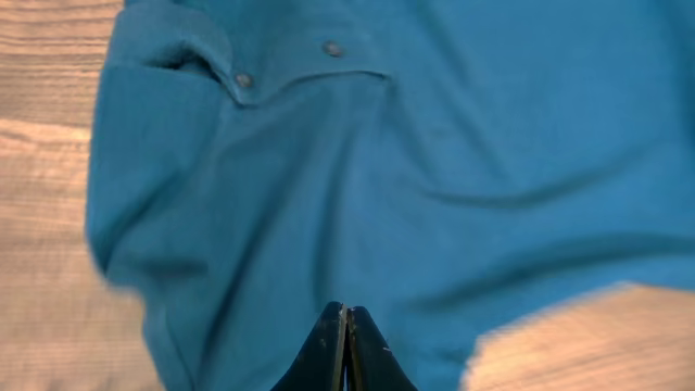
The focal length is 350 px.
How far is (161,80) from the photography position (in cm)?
22.8

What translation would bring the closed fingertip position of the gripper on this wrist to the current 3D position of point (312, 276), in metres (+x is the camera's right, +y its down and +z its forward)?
(-0.025, 0.024, 0.159)

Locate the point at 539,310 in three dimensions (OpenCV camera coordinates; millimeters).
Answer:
(162, 97, 297)

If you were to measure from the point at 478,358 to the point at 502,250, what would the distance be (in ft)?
0.294

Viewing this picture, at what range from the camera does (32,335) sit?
21.4 cm

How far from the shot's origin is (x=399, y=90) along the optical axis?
0.275 metres

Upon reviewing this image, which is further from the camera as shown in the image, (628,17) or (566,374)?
(628,17)

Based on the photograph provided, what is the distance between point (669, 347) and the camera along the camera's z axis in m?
0.328

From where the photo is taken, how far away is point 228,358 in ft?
0.784

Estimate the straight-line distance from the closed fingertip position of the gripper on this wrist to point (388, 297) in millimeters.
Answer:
180

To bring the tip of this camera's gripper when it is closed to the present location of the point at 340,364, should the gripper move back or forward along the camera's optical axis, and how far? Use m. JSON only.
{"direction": "back", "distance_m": 0.029}

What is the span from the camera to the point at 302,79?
25.8 cm

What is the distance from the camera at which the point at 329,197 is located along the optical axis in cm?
25.9

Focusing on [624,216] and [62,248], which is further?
[624,216]

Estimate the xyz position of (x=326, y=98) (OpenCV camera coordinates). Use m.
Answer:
(-0.017, -0.073, 0.262)

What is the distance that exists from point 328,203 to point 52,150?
0.179m

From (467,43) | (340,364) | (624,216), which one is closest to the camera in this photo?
(340,364)

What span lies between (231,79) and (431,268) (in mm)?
203

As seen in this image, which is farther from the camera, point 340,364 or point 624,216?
point 624,216

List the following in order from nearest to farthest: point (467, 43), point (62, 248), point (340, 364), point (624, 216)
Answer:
point (340, 364), point (62, 248), point (467, 43), point (624, 216)

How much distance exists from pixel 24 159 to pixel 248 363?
0.631 feet

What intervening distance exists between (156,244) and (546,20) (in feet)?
1.195

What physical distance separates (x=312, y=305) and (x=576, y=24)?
33.7 centimetres

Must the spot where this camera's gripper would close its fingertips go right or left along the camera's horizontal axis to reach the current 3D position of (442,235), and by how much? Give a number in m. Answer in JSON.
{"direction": "right", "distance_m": 0.075}

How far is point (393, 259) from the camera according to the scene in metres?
0.269

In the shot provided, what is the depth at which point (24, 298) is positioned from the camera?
213mm

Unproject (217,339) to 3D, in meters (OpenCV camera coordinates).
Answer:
(-0.089, 0.097, 0.238)
